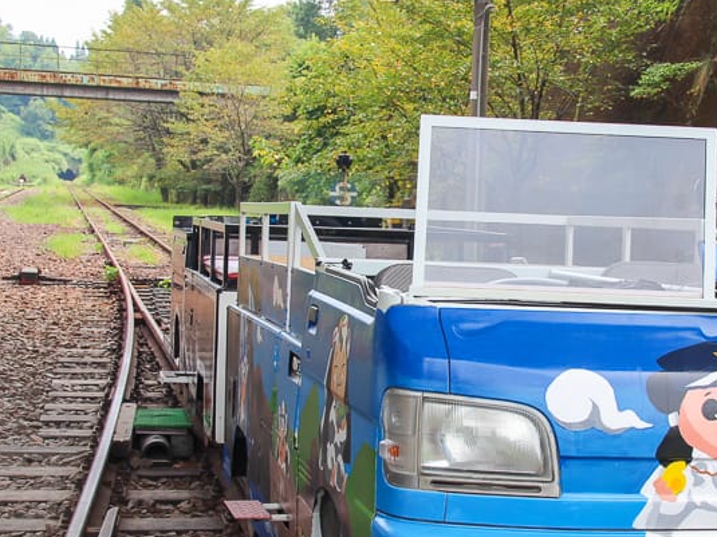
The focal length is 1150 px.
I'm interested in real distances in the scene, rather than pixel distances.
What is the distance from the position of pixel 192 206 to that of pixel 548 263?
192 feet

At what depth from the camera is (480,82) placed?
15558 mm

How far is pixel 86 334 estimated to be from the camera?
15.4m

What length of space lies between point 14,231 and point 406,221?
2888cm

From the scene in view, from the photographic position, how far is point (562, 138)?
12.0ft

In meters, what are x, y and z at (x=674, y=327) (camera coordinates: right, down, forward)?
(0.91, 0.17, 3.24)

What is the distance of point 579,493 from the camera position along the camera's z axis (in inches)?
123

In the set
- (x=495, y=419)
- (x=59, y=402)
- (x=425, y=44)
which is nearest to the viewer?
(x=495, y=419)

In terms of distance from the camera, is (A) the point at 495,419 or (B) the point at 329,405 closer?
(A) the point at 495,419

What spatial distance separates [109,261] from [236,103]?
80.5 ft

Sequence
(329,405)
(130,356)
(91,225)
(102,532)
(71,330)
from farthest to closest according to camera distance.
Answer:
(91,225)
(71,330)
(130,356)
(102,532)
(329,405)

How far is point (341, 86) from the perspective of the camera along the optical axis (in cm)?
2409

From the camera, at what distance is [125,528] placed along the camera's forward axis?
677 centimetres

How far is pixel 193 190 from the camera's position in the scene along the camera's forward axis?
216ft

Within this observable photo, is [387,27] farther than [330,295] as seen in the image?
Yes

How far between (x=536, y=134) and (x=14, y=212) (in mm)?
44320

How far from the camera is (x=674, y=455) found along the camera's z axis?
10.3ft

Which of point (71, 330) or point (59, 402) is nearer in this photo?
point (59, 402)

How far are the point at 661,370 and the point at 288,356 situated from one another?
7.07 feet

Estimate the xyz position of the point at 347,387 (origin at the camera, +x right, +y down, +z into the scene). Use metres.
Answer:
(-0.03, 0.38, 3.71)

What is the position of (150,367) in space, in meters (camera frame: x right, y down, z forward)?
(-2.30, 1.11, 13.07)

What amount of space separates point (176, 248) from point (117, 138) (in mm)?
64759

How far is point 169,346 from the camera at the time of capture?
43.9ft
